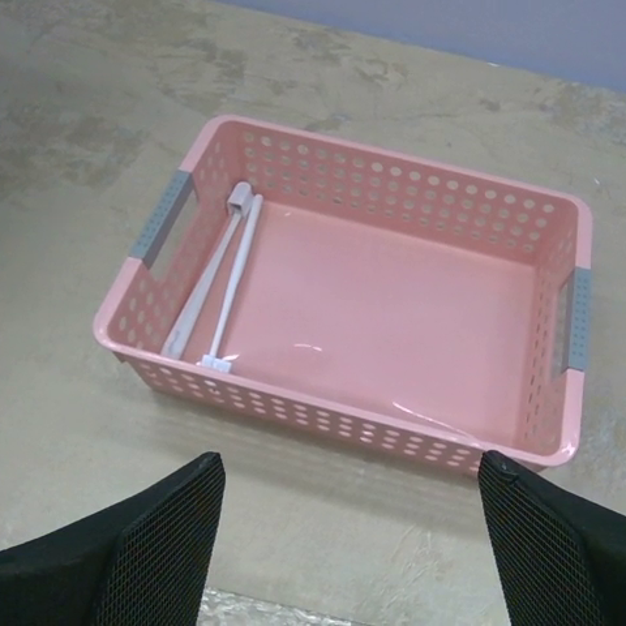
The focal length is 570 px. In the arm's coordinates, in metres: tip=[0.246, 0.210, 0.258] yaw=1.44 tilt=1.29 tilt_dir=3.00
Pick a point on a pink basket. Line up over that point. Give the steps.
Pink basket: at (406, 335)
Spot straight below the gripper: (340, 582)
Offset right in the image ≈ 0.050 m
Offset up in the image ≈ 0.176 m
Image right, in the arm's axes = (cos(yaw), sin(yaw)) = (cos(1.44), sin(1.44)) = (0.130, 0.991)
Image up, in the arm's axes = (-sin(yaw), cos(yaw)) = (-0.991, 0.130)
Move = offset right · image right + offset up · image up = 0.050 · (0.130, 0.991) + 0.176 · (-0.991, 0.130) = (-0.168, 0.072) m
New position = tip + move = (0.246, 0.210) + (-0.168, 0.072) = (0.078, 0.282) m
Length of the move = √((-0.168)² + 0.072²) = 0.183 m
Already lined up (within 0.02 m)? 0.183 ≥ 0.02, so no
